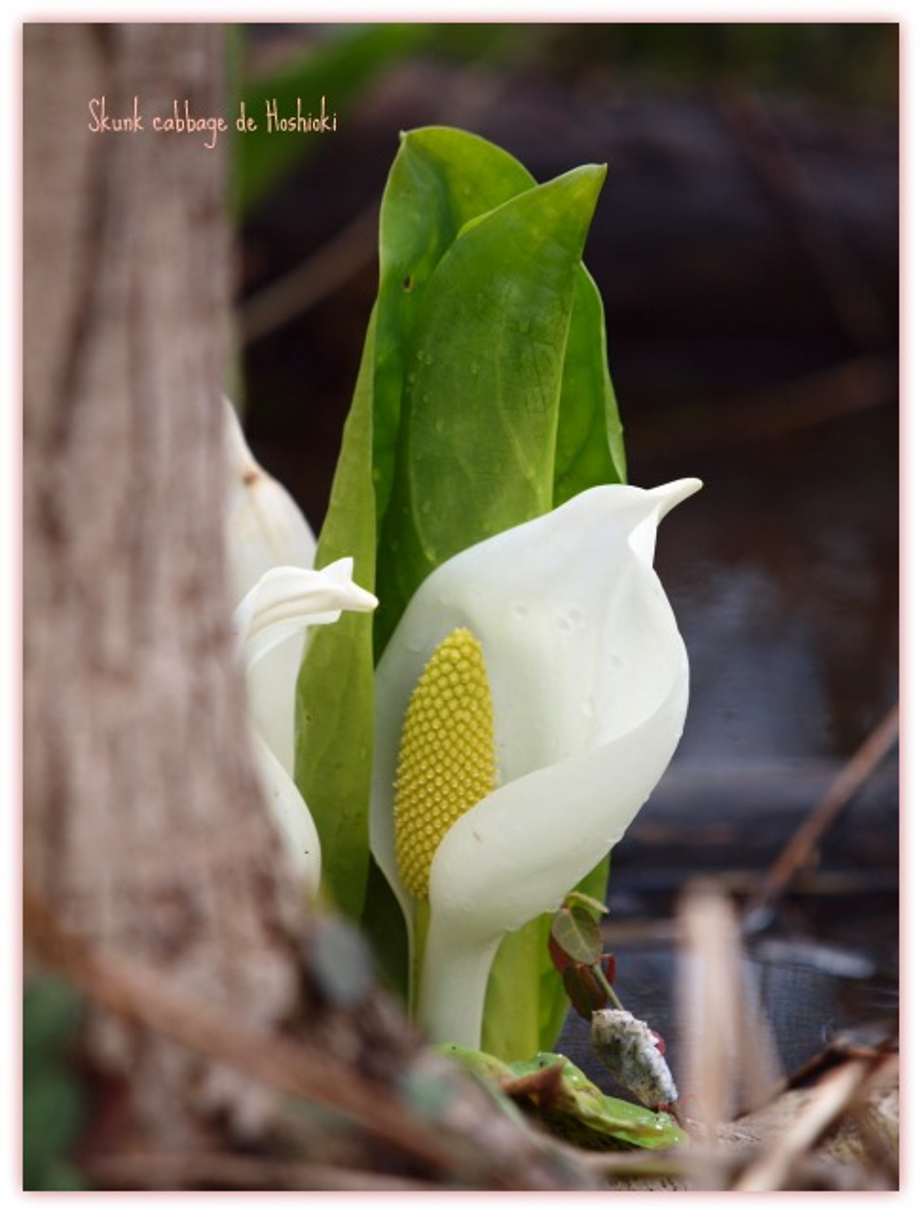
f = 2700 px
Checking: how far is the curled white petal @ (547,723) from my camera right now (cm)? roughly 66.2 centimeters
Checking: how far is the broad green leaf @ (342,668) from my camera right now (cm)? roughly 66.2 centimeters
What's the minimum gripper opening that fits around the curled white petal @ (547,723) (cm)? roughly 7.2 centimeters
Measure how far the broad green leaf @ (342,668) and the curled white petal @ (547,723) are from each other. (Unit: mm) roughly 52 millimeters
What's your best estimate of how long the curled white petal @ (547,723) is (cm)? roughly 13.9 centimeters
